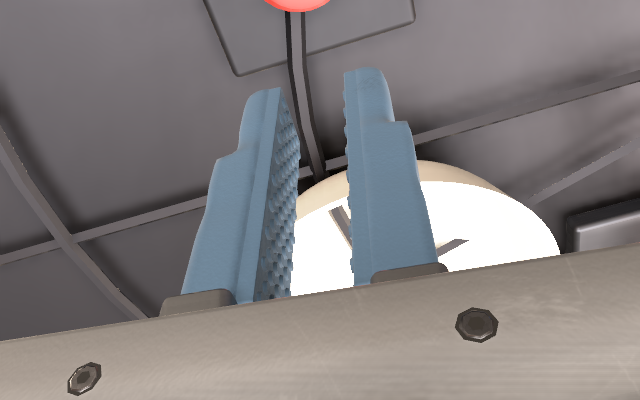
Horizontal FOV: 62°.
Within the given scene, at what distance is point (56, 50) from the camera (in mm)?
279

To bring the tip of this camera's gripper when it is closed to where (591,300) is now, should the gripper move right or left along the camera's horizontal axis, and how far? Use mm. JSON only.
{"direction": "right", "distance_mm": 30}

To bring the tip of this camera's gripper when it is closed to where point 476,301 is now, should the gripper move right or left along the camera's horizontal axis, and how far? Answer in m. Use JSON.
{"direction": "right", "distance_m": 0.018}

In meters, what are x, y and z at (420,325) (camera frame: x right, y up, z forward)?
(0.012, -0.015, 0.064)

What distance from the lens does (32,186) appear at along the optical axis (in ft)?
1.019

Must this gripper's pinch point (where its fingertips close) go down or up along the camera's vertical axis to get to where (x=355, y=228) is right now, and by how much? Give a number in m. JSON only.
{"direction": "down", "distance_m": 0.031}

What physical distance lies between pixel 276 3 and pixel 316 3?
0.061ft

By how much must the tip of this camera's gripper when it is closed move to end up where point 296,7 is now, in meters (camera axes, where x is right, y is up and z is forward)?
(-0.011, 0.064, 0.100)

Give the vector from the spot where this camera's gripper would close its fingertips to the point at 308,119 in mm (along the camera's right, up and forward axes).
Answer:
(-7, 19, 146)

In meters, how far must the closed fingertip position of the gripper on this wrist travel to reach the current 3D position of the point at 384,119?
0.034

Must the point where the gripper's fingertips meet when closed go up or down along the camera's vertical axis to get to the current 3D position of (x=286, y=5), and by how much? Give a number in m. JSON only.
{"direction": "up", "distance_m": 0.065}

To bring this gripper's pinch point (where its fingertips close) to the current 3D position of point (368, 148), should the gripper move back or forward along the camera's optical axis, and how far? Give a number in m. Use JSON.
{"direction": "back", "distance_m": 0.039}

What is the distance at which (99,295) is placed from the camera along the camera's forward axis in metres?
0.392

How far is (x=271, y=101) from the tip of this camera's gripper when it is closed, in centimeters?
1.7

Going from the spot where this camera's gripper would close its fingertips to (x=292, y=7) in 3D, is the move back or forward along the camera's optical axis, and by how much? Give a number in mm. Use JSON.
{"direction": "forward", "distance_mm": 100}

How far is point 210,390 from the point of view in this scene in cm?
6.4

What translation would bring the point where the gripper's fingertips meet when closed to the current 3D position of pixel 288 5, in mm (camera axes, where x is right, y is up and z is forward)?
(-15, 65, 98)

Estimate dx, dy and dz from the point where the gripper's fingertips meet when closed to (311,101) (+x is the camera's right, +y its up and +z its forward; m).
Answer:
(-0.005, 0.029, 0.144)
